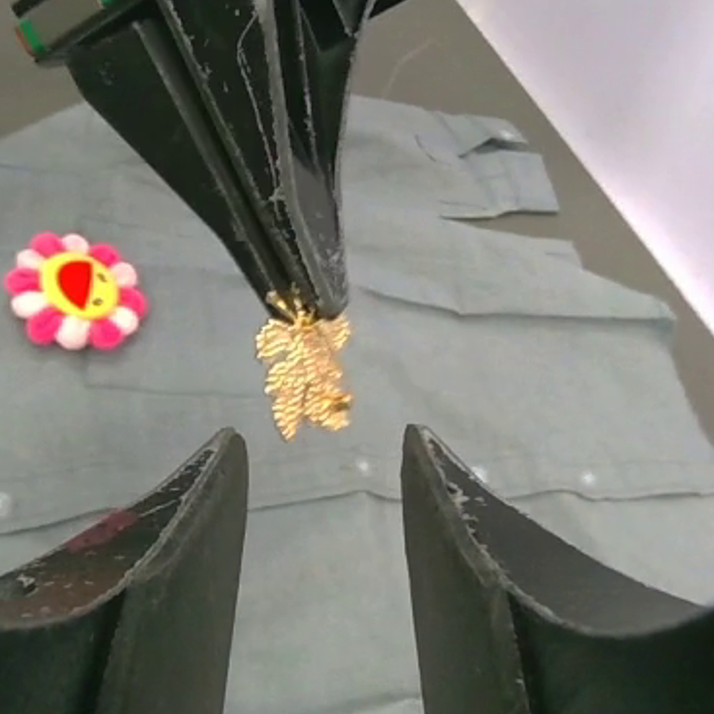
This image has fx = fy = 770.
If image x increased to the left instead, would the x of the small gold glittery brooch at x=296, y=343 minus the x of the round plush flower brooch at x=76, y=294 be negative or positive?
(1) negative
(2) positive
1

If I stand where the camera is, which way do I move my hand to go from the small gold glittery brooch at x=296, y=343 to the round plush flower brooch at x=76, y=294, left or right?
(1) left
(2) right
1

